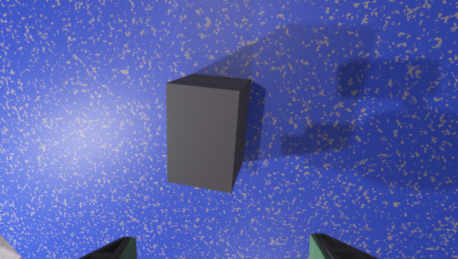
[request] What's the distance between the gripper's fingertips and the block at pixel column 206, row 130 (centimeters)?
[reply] 14
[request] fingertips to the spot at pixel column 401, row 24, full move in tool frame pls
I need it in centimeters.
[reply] 16 right, 11 up, 15 forward
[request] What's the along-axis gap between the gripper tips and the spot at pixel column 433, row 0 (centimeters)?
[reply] 14
